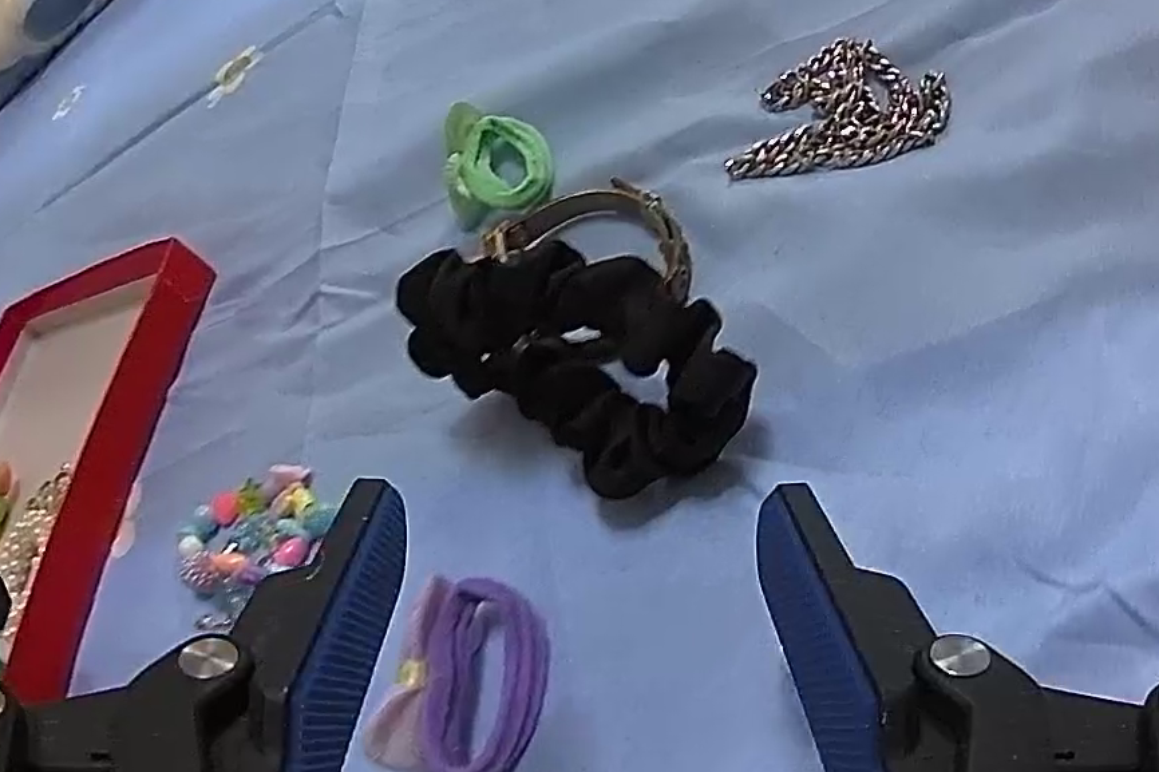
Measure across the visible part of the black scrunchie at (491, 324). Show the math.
Actual span ≈ 8.1 cm
Edges: (443, 250), (723, 447)
Apparent span = √((723 - 443)² + (447 - 250)²) = 342 px
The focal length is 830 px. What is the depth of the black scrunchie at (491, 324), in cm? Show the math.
Depth = focal length × actual span / apparent span = 830 × 8.1 / 342 = 19.7 cm
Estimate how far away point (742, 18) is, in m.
0.275
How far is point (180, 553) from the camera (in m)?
0.255
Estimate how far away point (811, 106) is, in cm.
23.9
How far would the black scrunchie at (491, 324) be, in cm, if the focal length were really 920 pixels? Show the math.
Depth = focal length × actual span / apparent span = 920 × 8.1 / 342 = 21.8 cm
